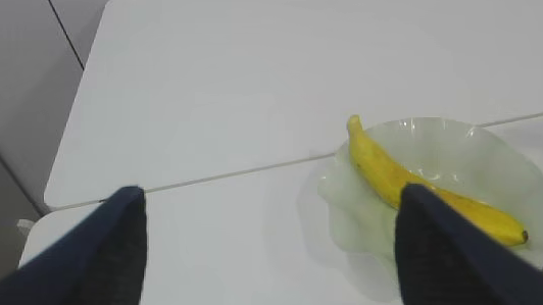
**Question:** Suppose the banana seen at (384,173) stays put and the gripper edges right from the camera's view. Does the gap between them shrink?
**Answer:** Yes

**Question:** Turn this photo upside down. Is the banana seen at (384,173) then to the right or left of the gripper?
**Answer:** Left

